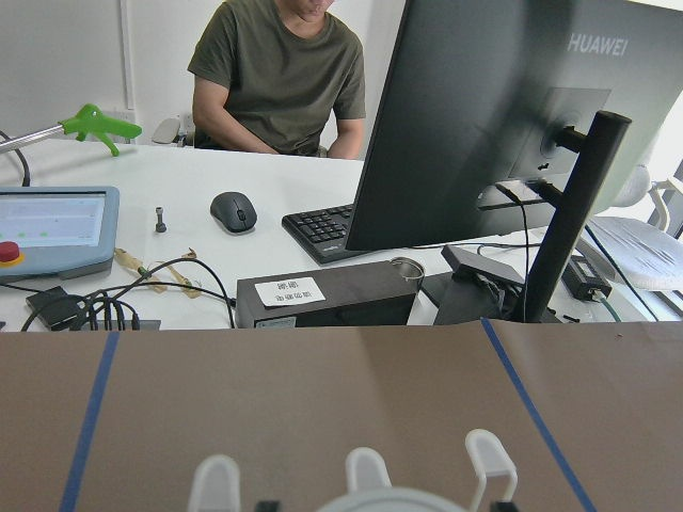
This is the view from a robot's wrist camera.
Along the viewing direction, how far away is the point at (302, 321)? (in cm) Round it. Approximately 61 centimetres.
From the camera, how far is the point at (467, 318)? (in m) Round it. Approximately 0.69 metres.
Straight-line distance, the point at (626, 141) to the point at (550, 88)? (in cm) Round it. Approximately 24 centimetres.
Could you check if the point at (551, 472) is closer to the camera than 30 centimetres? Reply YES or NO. NO.
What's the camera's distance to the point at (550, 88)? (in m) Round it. Approximately 0.57 metres.
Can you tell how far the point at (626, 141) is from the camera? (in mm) Approximately 726 millimetres.
